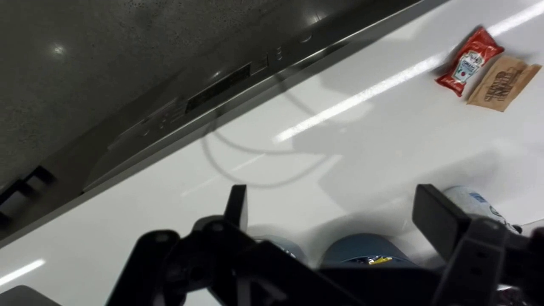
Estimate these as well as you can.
Q1. The spot at pixel [104, 190] and the spot at pixel [5, 189]: how much farther off is the second one?
A1. Around 1.03 m.

Q2. The spot at pixel [386, 129] is how far from the camera?
A2. Around 0.40 m.

Q3. Is the spot at pixel [330, 263] nearer the camera than the spot at pixel [21, 37] is?
A3. Yes.

Q4. Given 0.7 m, is the spot at pixel [50, 62] nearer the camera than that?
A4. No.

Q5. In three-dimensional space, how far apart are the spot at pixel [330, 263] and the spot at pixel [5, 189]?
A5. Around 1.73 m.

Q6. Could you estimate how far the spot at pixel [160, 81] is from the camera?
A6. Around 1.32 m.

Q7. how far is the spot at pixel [386, 129] from the spot at pixel [160, 81] in real life
A7. Around 1.15 m.

